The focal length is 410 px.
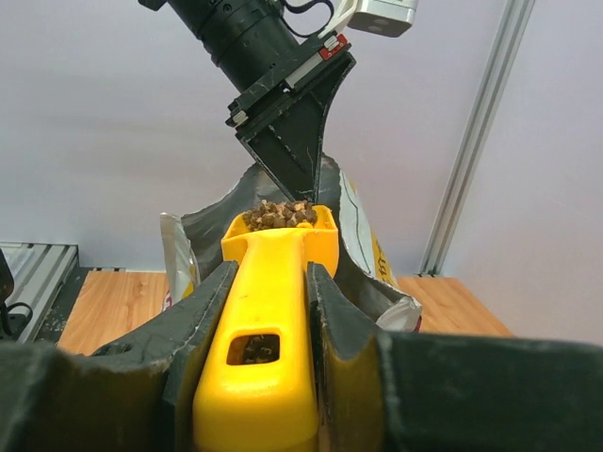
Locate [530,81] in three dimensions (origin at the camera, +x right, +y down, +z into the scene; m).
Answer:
(0.385, -0.243, 0.691)

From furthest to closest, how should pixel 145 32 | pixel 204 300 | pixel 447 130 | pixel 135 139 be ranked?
pixel 447 130, pixel 135 139, pixel 145 32, pixel 204 300

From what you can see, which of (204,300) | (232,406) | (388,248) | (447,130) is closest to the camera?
(232,406)

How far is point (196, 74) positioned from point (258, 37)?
405 mm

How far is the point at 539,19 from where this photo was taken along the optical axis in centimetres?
68.1

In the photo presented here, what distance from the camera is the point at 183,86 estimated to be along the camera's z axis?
644mm

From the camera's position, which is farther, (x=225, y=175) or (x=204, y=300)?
(x=225, y=175)

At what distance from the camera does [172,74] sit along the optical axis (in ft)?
2.08

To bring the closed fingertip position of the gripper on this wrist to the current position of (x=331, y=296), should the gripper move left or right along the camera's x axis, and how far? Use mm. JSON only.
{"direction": "right", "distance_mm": 20}

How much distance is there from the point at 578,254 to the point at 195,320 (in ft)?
2.17

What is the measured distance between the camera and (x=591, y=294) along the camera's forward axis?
0.58 meters

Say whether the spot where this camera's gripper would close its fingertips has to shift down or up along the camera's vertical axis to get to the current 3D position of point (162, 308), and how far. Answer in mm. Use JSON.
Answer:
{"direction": "down", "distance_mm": 108}

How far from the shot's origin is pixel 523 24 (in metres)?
0.71

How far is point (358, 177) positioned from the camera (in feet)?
2.59

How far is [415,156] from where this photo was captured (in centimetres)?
79.8

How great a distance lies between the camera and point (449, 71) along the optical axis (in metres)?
0.74

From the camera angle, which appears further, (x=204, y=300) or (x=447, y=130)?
(x=447, y=130)

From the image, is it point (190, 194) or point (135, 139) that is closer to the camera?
point (135, 139)

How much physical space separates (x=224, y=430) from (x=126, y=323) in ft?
1.84

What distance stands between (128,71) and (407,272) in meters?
0.69

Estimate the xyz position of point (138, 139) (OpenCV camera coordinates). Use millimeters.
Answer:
(-275, -145, 664)

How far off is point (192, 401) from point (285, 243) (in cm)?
8.3

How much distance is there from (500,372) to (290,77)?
26.9cm

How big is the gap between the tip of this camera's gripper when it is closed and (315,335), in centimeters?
5.9

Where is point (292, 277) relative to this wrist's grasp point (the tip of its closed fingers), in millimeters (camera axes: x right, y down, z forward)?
(10, -2, -33)

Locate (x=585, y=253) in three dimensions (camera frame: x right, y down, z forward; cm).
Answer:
(40.2, 3.9, 58.8)

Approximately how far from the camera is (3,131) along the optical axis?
610mm
